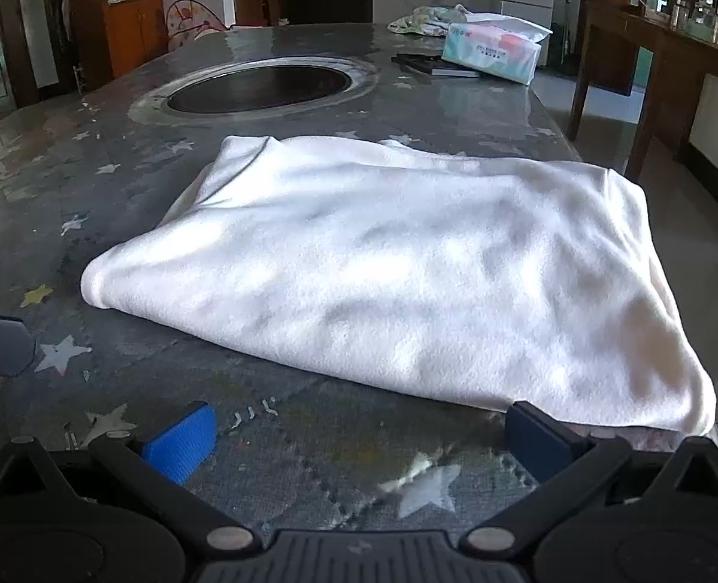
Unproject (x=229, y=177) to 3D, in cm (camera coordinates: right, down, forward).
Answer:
(-7.4, -6.6, 24.3)

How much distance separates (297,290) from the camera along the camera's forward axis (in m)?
0.180

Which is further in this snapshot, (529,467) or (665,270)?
(665,270)

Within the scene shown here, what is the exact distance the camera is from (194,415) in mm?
113

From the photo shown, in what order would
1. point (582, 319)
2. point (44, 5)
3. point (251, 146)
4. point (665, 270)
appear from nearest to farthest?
point (582, 319)
point (251, 146)
point (665, 270)
point (44, 5)

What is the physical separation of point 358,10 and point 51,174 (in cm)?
438.2

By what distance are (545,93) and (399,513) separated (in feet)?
11.018

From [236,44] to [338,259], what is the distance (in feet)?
2.604

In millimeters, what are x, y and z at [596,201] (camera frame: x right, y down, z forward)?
(128, -49, 211)

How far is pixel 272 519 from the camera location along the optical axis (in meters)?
0.127

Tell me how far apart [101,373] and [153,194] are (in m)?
0.160

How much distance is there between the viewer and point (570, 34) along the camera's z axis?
3324 millimetres

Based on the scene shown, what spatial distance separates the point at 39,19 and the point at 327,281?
491.9cm

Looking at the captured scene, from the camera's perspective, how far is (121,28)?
2654 millimetres

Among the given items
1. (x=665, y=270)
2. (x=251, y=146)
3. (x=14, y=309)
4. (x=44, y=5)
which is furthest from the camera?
(x=44, y=5)

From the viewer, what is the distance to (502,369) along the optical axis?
0.503 feet

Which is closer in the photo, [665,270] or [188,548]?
[188,548]

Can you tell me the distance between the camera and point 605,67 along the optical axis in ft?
9.903

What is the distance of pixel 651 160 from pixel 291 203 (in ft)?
8.308

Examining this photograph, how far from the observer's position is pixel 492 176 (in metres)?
0.240

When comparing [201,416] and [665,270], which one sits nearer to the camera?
[201,416]

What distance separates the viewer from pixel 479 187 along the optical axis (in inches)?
9.20

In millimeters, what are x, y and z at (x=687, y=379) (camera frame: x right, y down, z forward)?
(125, 33, 133)
